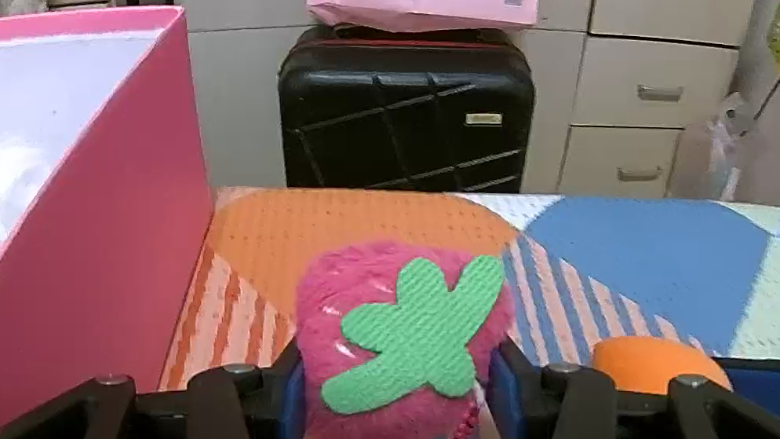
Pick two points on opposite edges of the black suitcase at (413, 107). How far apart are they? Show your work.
Actual size ≈ 34.9 cm
Opposite edges: (278, 104), (533, 111)
Size in pixels = √((533 - 278)² + (111 - 104)²) = 255 px
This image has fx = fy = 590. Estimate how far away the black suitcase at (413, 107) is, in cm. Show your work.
Distance from the camera = focal length · actual size / size in pixels = 590 · 34.9 / 255 = 80.7 cm
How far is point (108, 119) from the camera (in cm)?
16.1
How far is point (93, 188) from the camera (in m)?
0.153
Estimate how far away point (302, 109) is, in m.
0.777
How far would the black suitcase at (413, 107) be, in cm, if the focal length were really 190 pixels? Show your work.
Distance from the camera = focal length · actual size / size in pixels = 190 · 34.9 / 255 = 26.0 cm
